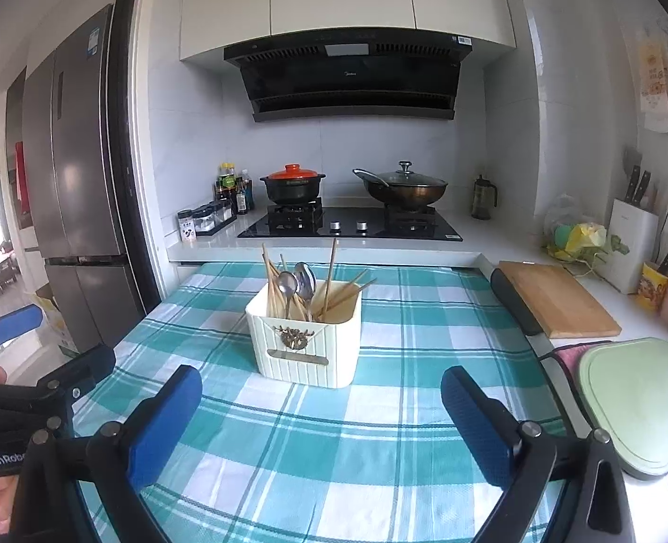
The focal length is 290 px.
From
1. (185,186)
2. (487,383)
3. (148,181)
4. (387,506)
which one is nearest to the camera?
(387,506)

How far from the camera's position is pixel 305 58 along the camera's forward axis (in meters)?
0.91

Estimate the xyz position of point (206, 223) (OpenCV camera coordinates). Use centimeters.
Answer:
(-47.3, -18.1, 100.3)

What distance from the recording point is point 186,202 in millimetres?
1009

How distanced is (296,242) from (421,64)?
0.85 metres

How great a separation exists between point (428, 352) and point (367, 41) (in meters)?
0.97

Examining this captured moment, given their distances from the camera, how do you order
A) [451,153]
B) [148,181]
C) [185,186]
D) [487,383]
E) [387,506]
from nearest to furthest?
[387,506], [487,383], [148,181], [185,186], [451,153]

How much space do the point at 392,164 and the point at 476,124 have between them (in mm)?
467

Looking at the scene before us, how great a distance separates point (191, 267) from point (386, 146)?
97.6cm

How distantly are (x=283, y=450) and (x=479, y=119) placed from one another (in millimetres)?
1442

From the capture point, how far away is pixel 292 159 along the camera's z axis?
130.3 centimetres

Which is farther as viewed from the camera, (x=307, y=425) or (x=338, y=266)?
(x=338, y=266)

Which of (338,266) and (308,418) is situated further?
(338,266)

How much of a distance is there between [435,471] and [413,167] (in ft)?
4.07

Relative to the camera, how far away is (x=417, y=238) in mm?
896

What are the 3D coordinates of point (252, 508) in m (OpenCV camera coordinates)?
(-0.090, 0.272, 0.242)

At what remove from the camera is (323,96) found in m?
1.06

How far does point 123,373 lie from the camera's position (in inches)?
16.90

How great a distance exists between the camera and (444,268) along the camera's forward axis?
81.5 centimetres

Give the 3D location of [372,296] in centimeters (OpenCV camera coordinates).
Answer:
(9.1, 6.0, 69.2)

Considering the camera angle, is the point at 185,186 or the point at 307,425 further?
the point at 185,186

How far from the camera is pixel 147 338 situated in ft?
1.75

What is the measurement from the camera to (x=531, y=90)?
26.12 inches
